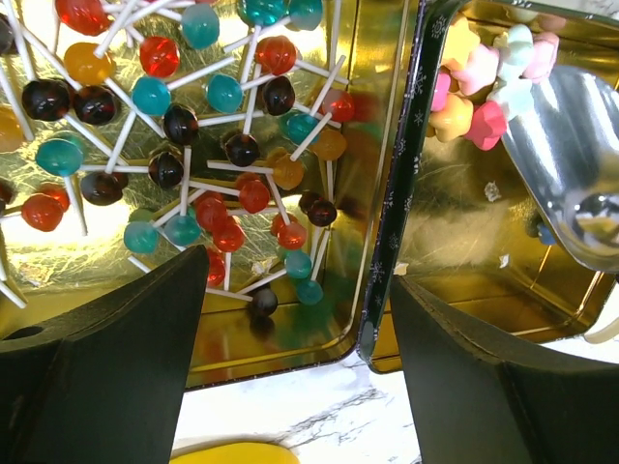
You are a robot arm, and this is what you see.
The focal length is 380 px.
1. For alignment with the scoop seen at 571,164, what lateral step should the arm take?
Right 149 millimetres.
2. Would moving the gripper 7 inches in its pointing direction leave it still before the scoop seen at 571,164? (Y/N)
N.
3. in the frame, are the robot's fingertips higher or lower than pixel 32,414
Higher.
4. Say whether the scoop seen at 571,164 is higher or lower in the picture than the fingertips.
Higher.
